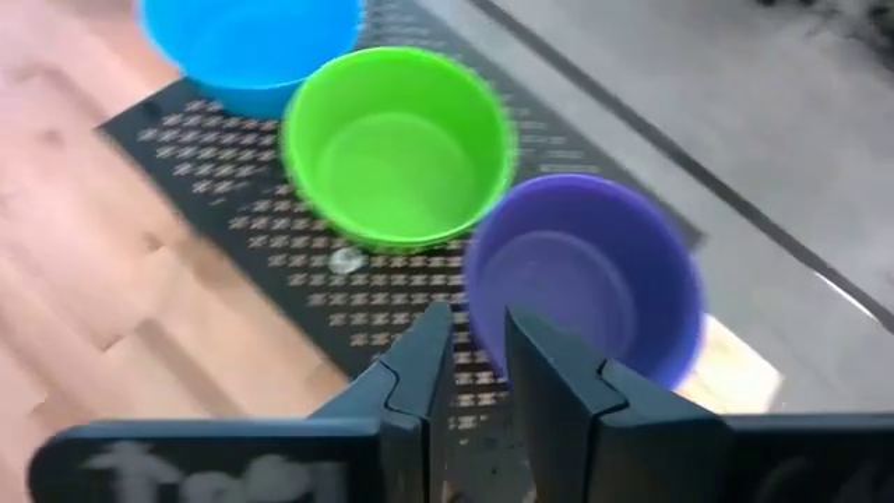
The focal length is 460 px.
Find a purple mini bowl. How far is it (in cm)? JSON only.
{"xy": [579, 253], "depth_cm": 26.9}
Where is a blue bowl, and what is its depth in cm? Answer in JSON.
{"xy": [246, 46], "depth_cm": 29.8}
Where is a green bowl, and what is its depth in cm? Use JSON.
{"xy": [398, 140], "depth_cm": 28.8}
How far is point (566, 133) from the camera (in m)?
0.32
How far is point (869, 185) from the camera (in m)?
1.80
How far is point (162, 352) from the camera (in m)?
0.36
